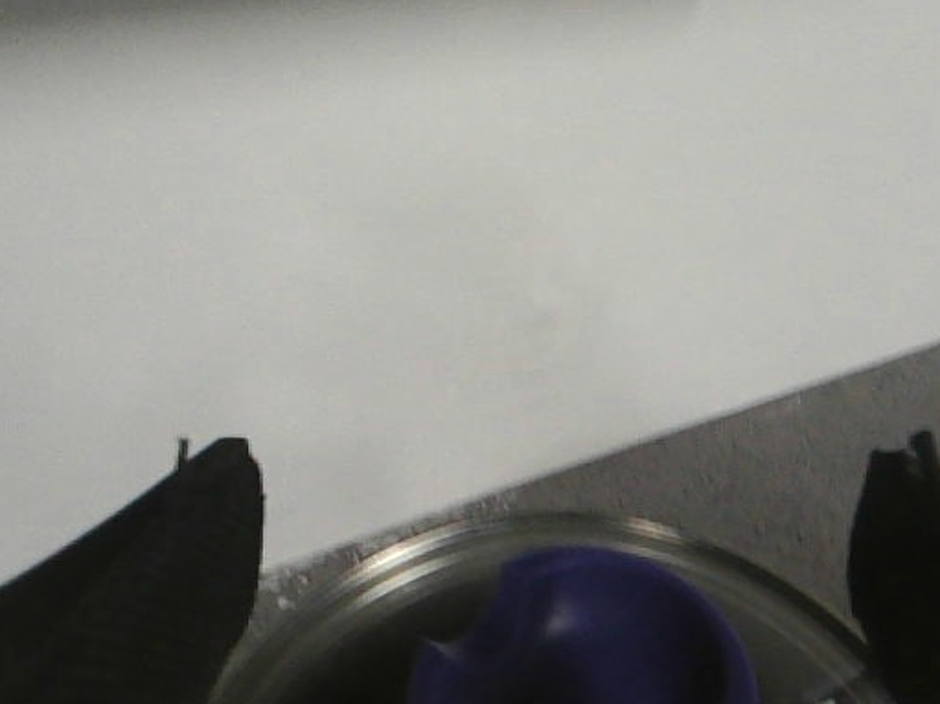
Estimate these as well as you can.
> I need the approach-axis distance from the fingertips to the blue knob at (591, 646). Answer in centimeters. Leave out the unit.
3.9
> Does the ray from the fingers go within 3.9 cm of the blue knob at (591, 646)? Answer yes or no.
No.
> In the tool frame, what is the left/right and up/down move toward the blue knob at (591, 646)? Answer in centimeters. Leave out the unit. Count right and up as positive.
0.6, -6.0
